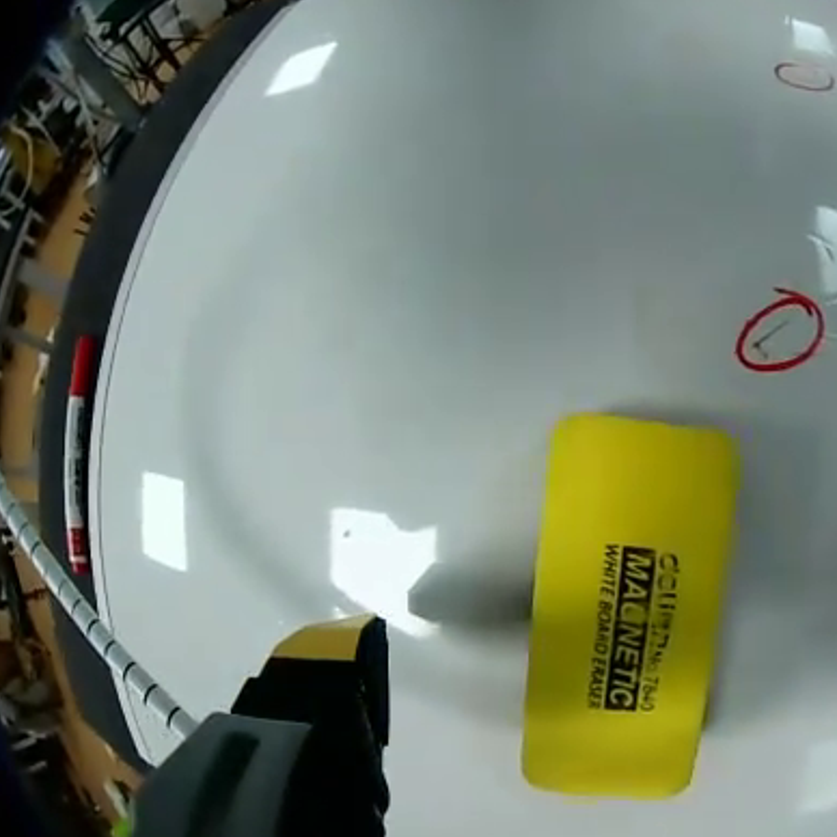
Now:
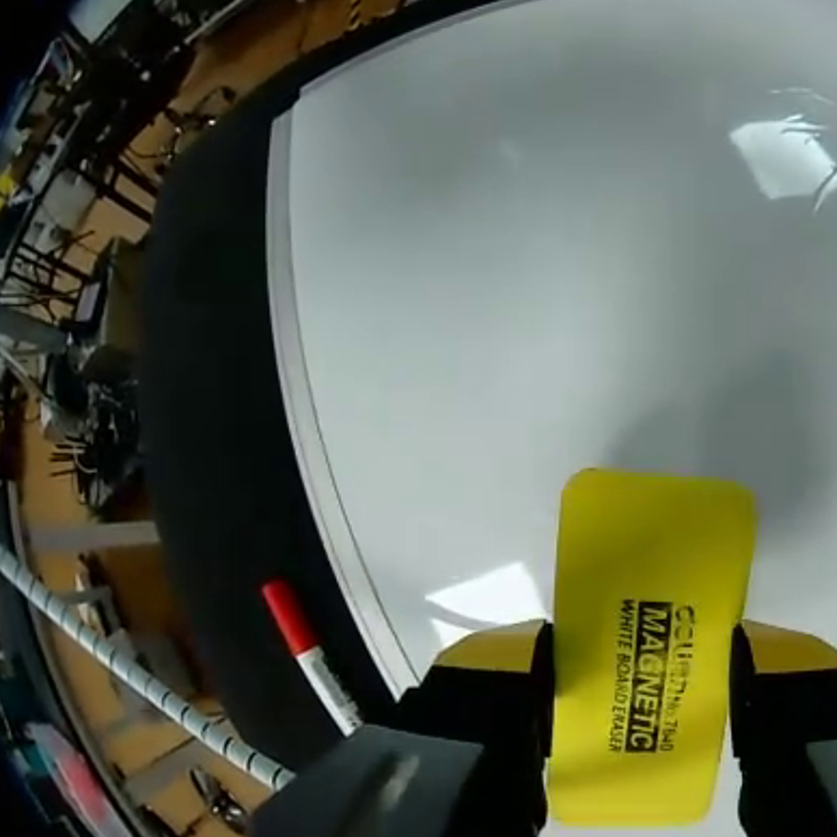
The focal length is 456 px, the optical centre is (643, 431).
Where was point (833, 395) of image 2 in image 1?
[425, 351]
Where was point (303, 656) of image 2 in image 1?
[72, 399]
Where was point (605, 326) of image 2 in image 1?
[291, 214]
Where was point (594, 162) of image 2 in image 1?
[395, 80]
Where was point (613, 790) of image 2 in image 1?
moved
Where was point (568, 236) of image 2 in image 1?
[327, 136]
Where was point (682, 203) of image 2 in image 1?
[426, 121]
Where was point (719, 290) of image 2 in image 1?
[388, 203]
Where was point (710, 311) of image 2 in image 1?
[365, 221]
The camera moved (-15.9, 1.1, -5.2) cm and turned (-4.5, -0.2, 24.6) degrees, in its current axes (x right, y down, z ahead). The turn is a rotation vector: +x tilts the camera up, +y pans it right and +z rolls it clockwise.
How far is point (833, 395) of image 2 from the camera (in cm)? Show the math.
In image 1: (425, 351)
Lens distortion: too large to triangulate
Depth by eye ~ 18.4 cm
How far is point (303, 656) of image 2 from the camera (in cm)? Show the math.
In image 1: (72, 399)
Lens distortion: too large to triangulate
Depth by eye ~ 15.1 cm
